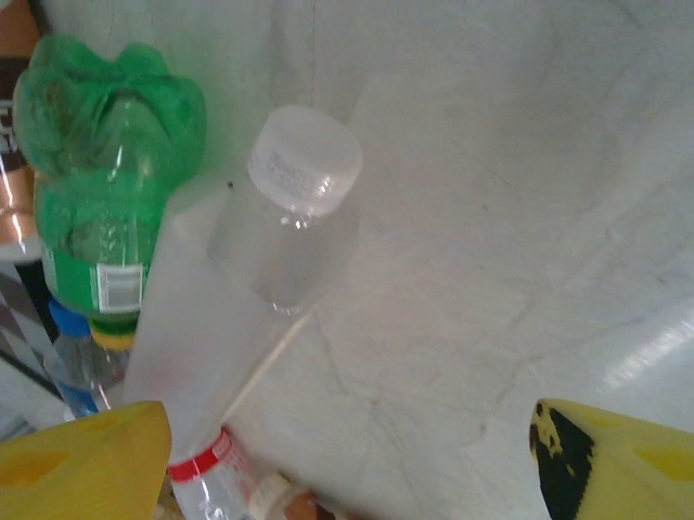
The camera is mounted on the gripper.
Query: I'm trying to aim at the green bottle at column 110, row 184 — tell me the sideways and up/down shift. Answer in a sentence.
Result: To center the green bottle at column 110, row 184 on the tool axis, the gripper moves 3.2 inches to the left and 1.3 inches up.
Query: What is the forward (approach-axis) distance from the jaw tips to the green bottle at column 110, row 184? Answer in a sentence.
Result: For the fingertips to be even with the green bottle at column 110, row 184, the arm must advance 2.9 inches.
